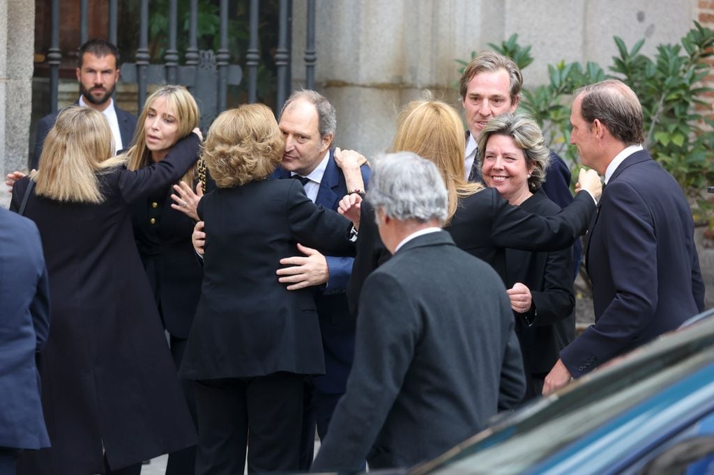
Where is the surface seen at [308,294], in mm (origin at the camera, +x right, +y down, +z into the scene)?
(-198, 232, 9586)

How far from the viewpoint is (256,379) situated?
9484 millimetres

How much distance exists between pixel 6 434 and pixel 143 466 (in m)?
4.75

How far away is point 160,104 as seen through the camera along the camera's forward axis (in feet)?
35.6

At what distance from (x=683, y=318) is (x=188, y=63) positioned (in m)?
6.61

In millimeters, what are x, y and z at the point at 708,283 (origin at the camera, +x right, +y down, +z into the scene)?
(2657, 345, 17719)

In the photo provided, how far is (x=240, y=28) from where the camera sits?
16.1 meters

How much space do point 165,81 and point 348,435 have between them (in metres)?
8.08

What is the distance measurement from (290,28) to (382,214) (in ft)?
28.9

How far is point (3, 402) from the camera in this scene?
8234 millimetres

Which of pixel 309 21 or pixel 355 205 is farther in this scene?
pixel 309 21

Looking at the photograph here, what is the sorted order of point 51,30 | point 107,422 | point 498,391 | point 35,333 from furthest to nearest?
point 51,30 → point 107,422 → point 35,333 → point 498,391

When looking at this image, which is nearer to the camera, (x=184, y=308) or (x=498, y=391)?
(x=498, y=391)

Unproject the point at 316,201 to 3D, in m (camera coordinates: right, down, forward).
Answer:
(-0.18, -0.16, 10.30)

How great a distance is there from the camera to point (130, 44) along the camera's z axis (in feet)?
52.8

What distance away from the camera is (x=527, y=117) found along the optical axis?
972cm

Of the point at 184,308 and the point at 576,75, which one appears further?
the point at 576,75

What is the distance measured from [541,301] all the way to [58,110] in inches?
222

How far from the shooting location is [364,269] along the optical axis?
8500 millimetres

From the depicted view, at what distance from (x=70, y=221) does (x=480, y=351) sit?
3.55 metres

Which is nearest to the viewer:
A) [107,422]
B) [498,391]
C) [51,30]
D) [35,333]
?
[498,391]

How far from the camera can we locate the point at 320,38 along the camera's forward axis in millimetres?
15875

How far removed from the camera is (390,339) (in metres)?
6.39
